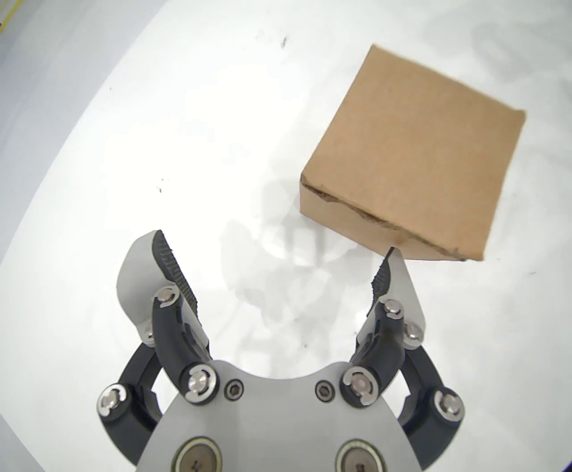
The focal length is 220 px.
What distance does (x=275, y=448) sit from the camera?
46mm

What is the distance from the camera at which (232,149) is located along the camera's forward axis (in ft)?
0.623

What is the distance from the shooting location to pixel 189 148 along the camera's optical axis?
196mm

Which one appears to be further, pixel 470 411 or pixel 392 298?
pixel 470 411

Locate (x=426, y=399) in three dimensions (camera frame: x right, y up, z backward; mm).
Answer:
(48, -51, -65)

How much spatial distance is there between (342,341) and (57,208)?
315mm

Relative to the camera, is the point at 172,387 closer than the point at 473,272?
No

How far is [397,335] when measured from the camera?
0.074 metres

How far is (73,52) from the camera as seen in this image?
0.223 metres

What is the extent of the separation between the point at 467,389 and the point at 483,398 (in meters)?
0.017

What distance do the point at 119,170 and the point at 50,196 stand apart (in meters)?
0.095

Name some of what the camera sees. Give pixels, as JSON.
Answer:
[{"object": "carton", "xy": [410, 178]}]

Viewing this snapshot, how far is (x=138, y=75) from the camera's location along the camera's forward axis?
208 millimetres

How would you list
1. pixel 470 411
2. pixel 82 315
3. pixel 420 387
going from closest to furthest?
pixel 420 387 < pixel 470 411 < pixel 82 315

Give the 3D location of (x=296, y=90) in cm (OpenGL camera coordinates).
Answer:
(1.6, 13.3, -18.4)

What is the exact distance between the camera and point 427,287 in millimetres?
164

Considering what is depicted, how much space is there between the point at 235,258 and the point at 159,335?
0.385ft

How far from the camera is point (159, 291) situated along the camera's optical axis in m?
0.080
